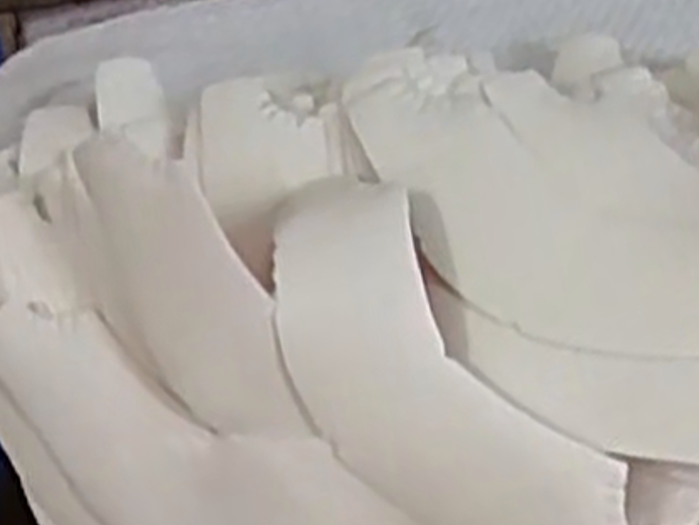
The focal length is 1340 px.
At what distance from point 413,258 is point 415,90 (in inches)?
2.02

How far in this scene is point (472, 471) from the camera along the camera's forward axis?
0.848ft

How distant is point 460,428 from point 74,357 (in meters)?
0.09

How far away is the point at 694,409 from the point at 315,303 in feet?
0.25

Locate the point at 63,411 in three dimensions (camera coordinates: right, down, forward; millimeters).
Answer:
(-63, 33, 295)

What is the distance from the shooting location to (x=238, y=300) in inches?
10.73

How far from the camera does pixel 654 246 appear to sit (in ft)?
0.88

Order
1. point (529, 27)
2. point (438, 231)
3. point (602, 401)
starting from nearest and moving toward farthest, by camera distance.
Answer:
1. point (602, 401)
2. point (438, 231)
3. point (529, 27)

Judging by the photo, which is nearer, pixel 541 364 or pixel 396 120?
pixel 541 364

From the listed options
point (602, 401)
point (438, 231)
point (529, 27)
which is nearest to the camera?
point (602, 401)

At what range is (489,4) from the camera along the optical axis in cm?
38.7

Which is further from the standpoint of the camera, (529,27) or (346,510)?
(529,27)

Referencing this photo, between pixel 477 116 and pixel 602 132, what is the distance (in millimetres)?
27

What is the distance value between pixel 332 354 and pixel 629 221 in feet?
0.22

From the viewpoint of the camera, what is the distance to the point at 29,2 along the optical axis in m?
0.38

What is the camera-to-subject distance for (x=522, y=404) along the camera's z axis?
0.842 ft

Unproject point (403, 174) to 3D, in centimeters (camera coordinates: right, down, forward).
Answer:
(1.2, -1.9, 29.1)

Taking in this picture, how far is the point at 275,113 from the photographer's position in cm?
30.9

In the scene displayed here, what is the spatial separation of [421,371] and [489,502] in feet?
0.09

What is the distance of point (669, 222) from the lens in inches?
10.71

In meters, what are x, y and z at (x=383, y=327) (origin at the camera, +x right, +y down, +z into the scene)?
(0.007, 0.013, 0.265)

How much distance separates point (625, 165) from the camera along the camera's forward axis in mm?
284
